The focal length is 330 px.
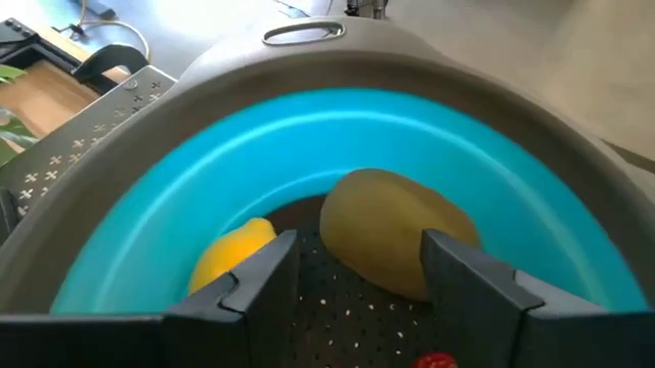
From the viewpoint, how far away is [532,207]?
0.127m

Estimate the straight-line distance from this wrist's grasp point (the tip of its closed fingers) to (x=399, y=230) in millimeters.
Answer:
27

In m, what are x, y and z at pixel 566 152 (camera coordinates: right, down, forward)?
(0.083, -0.011, 0.118)

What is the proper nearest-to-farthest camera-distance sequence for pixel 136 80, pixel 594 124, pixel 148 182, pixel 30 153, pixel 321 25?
pixel 148 182, pixel 321 25, pixel 30 153, pixel 136 80, pixel 594 124

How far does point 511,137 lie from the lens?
0.129m

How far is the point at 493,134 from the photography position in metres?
0.133

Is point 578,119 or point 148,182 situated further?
point 578,119

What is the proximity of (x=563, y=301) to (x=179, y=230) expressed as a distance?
0.429 feet

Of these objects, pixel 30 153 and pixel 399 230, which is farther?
pixel 30 153

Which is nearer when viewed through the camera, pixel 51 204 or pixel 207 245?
pixel 51 204

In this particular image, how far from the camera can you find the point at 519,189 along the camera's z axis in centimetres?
13.0

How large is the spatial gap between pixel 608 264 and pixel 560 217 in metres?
0.021

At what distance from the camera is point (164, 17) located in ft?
6.208

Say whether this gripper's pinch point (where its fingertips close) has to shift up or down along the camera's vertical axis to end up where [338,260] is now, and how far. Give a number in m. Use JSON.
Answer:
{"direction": "down", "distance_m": 0.020}

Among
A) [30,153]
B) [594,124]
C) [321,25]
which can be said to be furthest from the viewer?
[594,124]

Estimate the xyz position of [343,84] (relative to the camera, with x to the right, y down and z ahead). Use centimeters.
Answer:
(0.4, -4.4, 14.4)

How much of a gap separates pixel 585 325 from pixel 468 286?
31 mm

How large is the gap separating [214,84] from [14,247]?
0.268ft

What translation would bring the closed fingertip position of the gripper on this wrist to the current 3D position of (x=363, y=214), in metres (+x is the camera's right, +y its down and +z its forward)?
(0.002, -0.006, 0.028)

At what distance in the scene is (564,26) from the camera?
74.70 inches

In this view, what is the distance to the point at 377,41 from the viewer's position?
13.9 centimetres

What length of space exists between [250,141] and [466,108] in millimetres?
92

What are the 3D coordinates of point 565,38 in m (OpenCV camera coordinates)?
(1.297, -0.821, 1.836)

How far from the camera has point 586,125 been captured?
1.507 m

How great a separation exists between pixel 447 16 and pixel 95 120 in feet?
6.897

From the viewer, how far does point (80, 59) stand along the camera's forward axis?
421 millimetres

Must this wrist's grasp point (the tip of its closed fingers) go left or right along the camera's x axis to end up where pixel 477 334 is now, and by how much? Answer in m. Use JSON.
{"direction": "right", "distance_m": 0.021}
